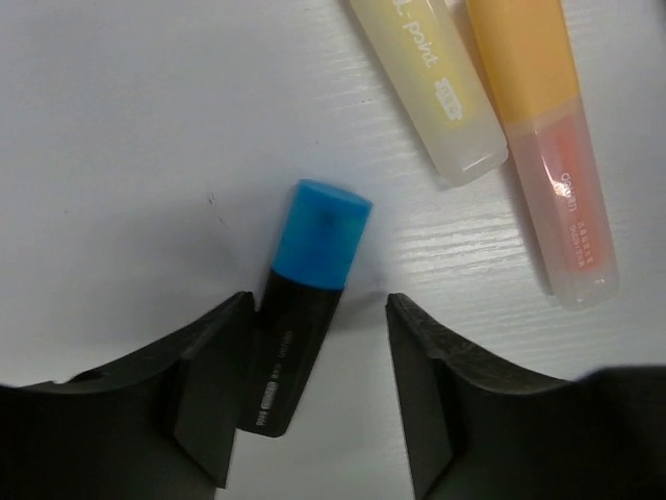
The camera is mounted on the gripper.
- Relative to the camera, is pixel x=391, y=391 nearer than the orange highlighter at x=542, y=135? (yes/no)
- no
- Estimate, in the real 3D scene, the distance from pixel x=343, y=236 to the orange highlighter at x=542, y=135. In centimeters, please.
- 7.0 centimeters
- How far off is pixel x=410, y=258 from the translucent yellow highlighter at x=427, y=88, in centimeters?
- 6.1 centimeters
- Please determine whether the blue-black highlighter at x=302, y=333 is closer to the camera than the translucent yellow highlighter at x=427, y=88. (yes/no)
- no
